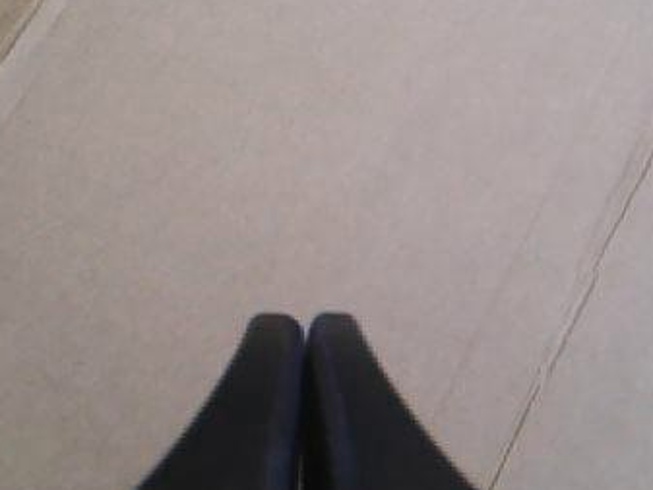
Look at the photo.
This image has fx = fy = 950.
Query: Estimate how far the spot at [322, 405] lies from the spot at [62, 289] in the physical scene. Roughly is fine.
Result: roughly 20 cm
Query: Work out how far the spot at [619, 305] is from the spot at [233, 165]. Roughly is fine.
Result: 12 cm
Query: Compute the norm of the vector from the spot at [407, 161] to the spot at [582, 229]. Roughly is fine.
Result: They're about 5 cm apart.
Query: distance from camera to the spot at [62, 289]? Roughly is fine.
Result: It's 28 cm away.
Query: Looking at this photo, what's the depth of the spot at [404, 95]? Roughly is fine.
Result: 29 cm from the camera.
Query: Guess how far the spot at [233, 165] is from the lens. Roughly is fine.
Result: The depth is 28 cm.
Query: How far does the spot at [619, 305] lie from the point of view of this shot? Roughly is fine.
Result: I'd estimate 28 cm.
